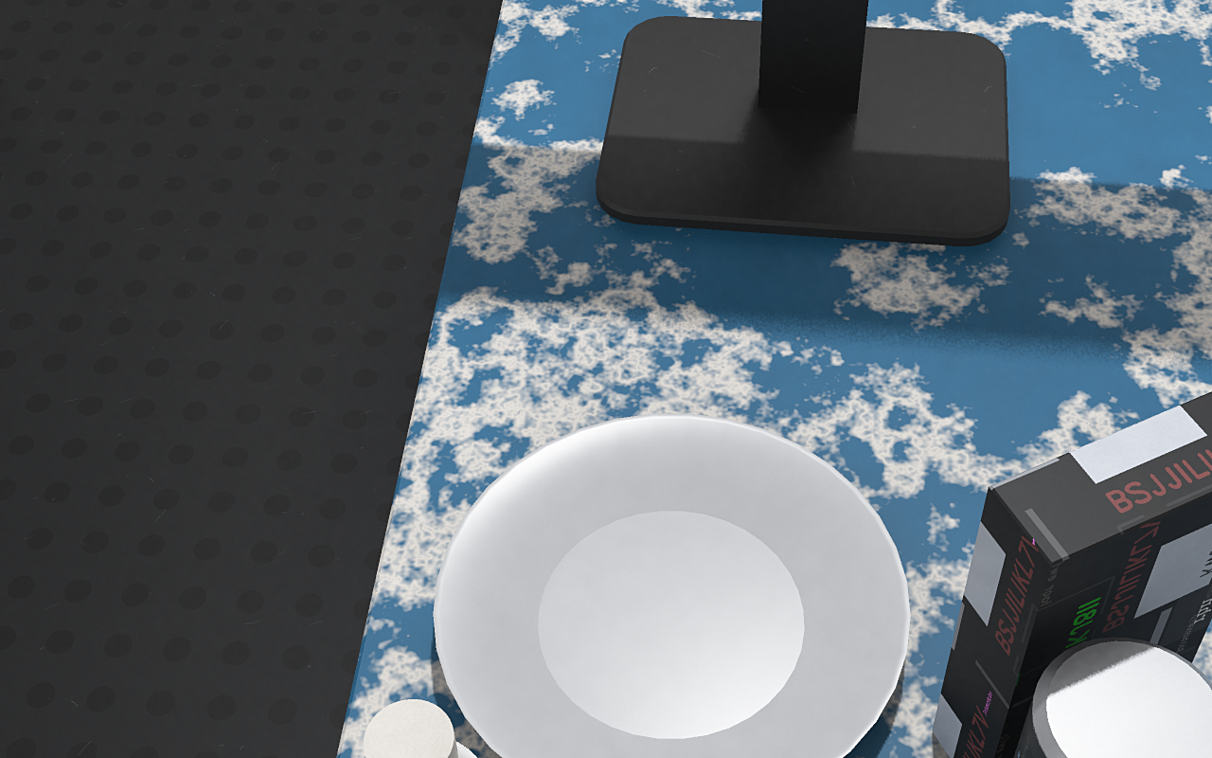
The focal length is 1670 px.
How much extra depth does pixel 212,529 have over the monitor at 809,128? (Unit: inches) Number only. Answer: 25.1
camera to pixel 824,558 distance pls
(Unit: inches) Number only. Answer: 28.9
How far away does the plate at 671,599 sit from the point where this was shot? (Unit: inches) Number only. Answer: 28.8
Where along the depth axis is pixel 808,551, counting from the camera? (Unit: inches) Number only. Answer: 29.1
